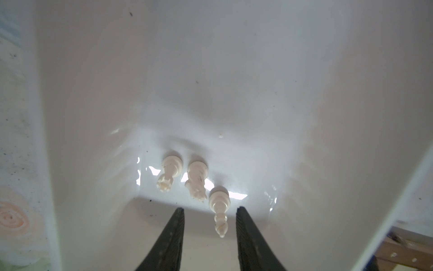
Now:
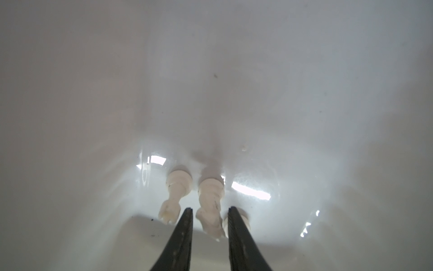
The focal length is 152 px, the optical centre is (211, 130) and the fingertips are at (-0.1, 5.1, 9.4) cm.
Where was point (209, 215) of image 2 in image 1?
[195, 184]
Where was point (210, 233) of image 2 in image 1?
[196, 195]
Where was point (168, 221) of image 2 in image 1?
[164, 188]
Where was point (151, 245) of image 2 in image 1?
[150, 223]
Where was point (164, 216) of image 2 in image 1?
[161, 185]
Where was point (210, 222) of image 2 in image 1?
[196, 189]
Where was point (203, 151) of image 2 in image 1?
[189, 139]
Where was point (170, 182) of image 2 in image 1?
[165, 164]
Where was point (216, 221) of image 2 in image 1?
[200, 189]
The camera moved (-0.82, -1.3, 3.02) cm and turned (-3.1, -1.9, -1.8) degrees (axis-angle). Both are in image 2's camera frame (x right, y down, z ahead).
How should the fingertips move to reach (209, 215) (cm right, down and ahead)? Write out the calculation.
In image 1: (195, 184)
Lens distortion: small
Without the rotation = (195, 184) rotated by (3.1, 1.9, 1.8) degrees = (199, 174)
Shift in y = 174 − 215 = -41 px
Pixels from centre = 174 − 130 = 44 px
Depth = (focal length × move down − pixels from centre × move ahead) / shift = (152 × (-1.3) − 44 × 3.02) / (-41) = (-197.6 − 132.88) / (-41) = -330.48 / (-41) = 8.1 cm
Right of the camera ≈ -0.1 cm
Down from the camera ≈ 4.2 cm
Offset = (right, down, depth) − fingertips = (-0.1, 4.2, 8.1) − (-0.1, 5.1, 9.4) = (0.0, -0.9, -1.3) cm
Would closing now pinch that exact spot? maybe
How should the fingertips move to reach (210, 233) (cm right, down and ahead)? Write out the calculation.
In image 1: (196, 195)
Lens distortion: small
Without the rotation = (196, 195) rotated by (3.1, 1.9, 1.8) degrees = (199, 185)
Shift in y = 185 − 233 = -48 px
Pixels from centre = 185 − 130 = 55 px
Depth = (focal length × move down − pixels from centre × move ahead) / shift = (152 × (-1.3) − 55 × 3.02) / (-48) = (-197.6 − 166.1) / (-48) = -363.7 / (-48) = 7.6 cm
Right of the camera ≈ 0.0 cm
Down from the camera ≈ 4.8 cm
Offset = (right, down, depth) − fingertips = (0.0, 4.8, 7.6) − (-0.1, 5.1, 9.4) = (0.1, -0.3, -1.8) cm
Would closing now pinch that exact spot? maybe
